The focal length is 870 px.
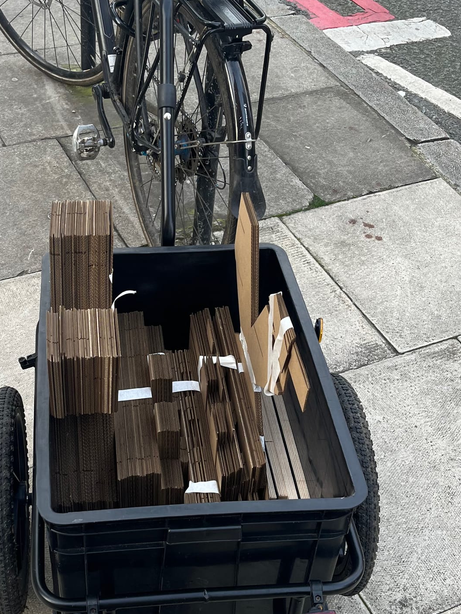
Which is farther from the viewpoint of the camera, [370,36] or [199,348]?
[370,36]

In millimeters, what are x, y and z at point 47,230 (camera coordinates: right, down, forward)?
(-933, -392, 4407)

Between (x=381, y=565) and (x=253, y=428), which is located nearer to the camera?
(x=253, y=428)

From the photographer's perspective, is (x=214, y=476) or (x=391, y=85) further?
(x=391, y=85)

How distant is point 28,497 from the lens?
2.63 m

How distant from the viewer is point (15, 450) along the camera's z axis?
268 centimetres

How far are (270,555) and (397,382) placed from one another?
181 cm

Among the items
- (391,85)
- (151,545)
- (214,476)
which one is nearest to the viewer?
(151,545)

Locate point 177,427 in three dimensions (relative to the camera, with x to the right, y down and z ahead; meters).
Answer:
(-0.16, 0.35, 2.52)

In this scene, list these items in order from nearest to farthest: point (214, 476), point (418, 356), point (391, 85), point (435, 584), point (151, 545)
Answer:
1. point (151, 545)
2. point (214, 476)
3. point (435, 584)
4. point (418, 356)
5. point (391, 85)

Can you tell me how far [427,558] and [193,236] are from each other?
1.84m

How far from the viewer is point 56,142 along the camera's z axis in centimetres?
502

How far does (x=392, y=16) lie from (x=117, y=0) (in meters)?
3.56

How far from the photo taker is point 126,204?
461 cm

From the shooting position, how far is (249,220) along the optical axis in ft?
8.30

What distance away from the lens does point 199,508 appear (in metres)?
1.97

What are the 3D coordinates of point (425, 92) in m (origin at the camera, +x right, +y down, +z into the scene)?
(1.31, -1.44, 6.16)

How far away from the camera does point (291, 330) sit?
2409mm

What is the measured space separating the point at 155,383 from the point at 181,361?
0.44ft

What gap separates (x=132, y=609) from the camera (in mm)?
2249

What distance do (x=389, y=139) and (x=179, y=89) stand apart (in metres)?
1.67

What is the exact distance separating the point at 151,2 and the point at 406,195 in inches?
76.1

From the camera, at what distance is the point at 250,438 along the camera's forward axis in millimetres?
2467
